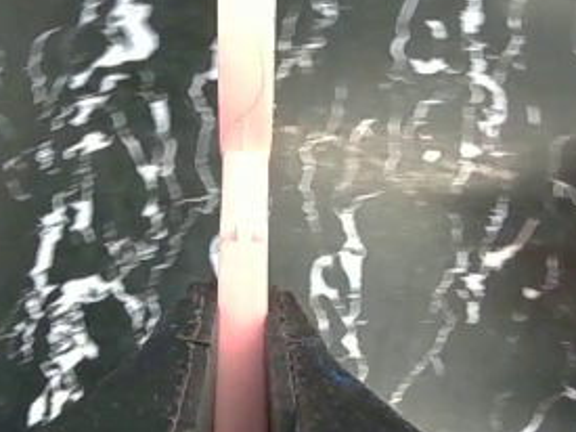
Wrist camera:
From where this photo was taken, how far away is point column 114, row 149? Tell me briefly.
435mm or so.
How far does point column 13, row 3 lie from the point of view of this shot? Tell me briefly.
434mm from the camera.
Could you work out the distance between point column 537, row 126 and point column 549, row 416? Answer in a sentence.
That's roughly 154mm.
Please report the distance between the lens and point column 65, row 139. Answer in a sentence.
It's about 434mm away.
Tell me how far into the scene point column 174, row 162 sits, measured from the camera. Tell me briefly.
Approximately 436mm.
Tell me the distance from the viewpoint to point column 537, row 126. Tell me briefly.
Depth: 446mm.
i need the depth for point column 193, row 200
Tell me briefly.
Somewhere near 436mm.
